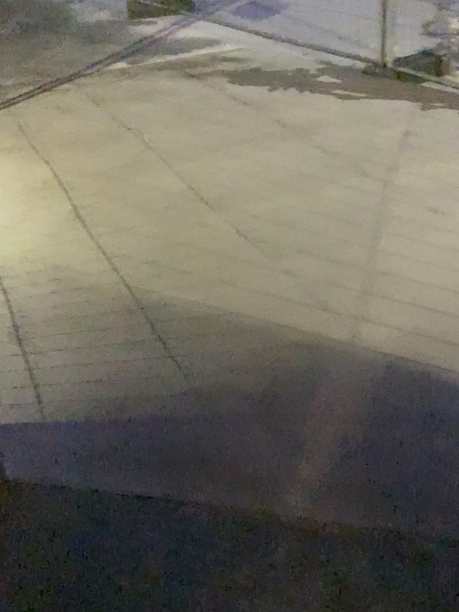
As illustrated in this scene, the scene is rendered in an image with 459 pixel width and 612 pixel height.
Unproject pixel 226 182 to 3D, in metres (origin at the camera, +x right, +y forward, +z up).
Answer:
(-0.02, 4.07, 0.63)

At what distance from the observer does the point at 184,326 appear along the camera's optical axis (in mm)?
2800

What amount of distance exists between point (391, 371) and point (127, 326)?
96 cm

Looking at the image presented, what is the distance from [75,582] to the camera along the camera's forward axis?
1787 millimetres

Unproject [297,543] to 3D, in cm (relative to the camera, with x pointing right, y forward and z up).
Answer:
(16, 183, -55)

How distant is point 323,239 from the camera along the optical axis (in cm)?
337

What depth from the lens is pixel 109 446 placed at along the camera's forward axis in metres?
2.20

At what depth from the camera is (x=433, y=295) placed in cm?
285

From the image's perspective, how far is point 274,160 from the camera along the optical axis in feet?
14.1

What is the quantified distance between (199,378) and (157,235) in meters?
1.22

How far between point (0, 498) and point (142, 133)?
3.27m

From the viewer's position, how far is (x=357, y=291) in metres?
2.93

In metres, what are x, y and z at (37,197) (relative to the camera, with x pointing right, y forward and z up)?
(-0.97, 4.13, 0.55)

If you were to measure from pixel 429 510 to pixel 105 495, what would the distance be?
2.63ft

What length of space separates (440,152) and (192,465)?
2.73 meters

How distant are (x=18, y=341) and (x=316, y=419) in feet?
3.74

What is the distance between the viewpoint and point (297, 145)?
4495 millimetres

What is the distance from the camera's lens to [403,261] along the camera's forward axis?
10.2ft
